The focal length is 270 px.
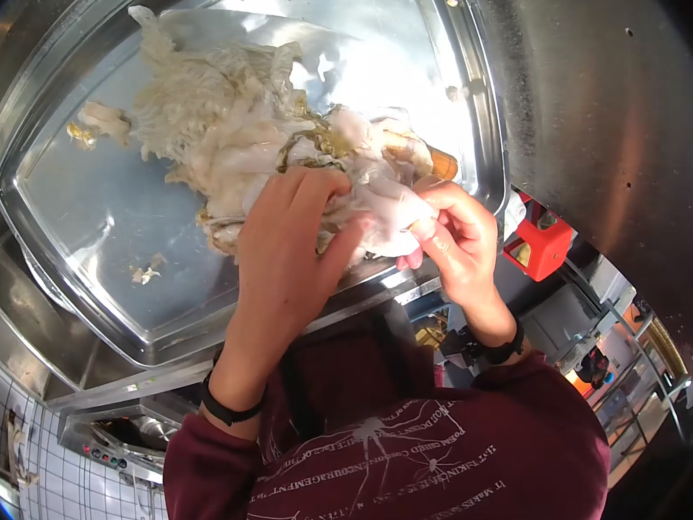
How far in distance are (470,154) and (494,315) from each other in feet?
0.617

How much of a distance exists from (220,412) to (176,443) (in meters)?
0.072

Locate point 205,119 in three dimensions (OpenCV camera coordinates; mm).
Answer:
(-118, -119, 184)

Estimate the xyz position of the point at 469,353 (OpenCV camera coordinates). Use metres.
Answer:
(0.158, 0.119, 0.306)

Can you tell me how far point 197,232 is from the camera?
25.8 cm

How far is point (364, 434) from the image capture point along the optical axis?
0.241 metres

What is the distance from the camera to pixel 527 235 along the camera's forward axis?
120.5cm

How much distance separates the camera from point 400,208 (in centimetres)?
16.8

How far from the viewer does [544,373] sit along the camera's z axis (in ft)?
0.765

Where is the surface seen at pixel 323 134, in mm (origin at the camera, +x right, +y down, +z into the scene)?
(-18, -105, 210)

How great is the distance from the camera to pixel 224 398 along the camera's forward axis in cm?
20.4

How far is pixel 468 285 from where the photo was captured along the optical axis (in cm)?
19.3

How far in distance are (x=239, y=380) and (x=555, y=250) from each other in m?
1.580

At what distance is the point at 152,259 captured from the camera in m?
0.256

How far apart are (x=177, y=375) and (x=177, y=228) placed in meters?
0.315

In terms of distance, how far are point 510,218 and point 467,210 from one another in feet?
3.411

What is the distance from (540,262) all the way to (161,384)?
1632 mm

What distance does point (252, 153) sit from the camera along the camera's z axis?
213mm
